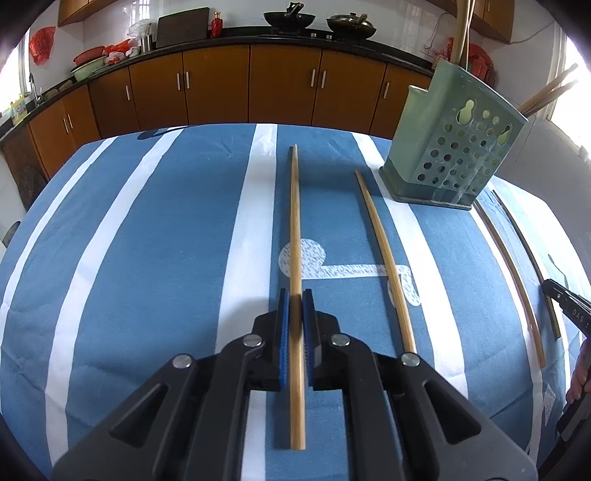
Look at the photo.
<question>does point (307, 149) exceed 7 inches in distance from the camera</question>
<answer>Yes</answer>
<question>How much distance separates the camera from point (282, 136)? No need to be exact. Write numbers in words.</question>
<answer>Ten inches</answer>
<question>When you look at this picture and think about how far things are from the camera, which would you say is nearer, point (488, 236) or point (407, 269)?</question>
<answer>Point (407, 269)</answer>
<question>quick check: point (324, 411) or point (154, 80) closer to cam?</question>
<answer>Point (324, 411)</answer>
